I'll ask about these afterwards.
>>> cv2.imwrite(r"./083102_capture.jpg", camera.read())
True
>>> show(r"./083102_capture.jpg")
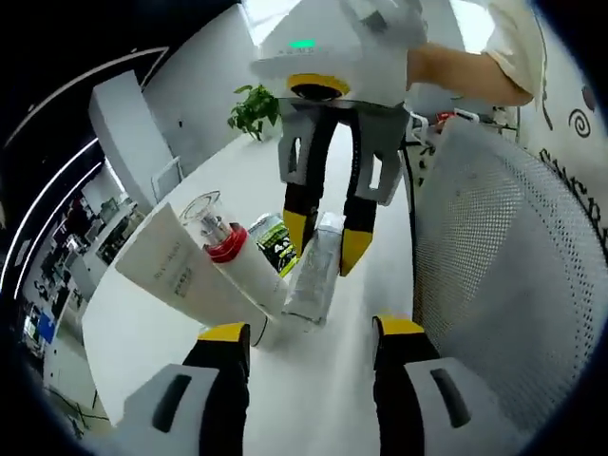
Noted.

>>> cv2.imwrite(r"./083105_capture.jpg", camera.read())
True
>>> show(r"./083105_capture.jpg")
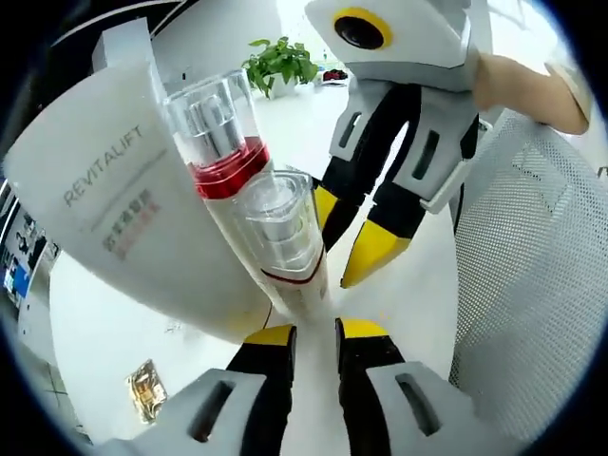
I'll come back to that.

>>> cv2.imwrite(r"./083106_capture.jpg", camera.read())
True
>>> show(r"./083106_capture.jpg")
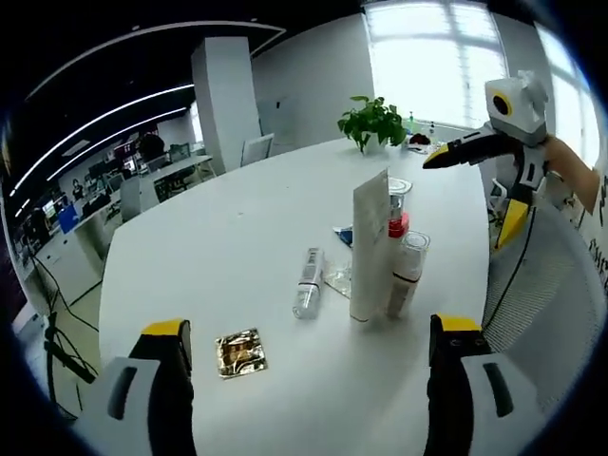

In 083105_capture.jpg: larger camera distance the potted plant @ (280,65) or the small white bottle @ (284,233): potted plant
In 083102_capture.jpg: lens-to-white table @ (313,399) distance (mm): 146
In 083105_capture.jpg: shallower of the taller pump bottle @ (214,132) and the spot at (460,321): taller pump bottle @ (214,132)
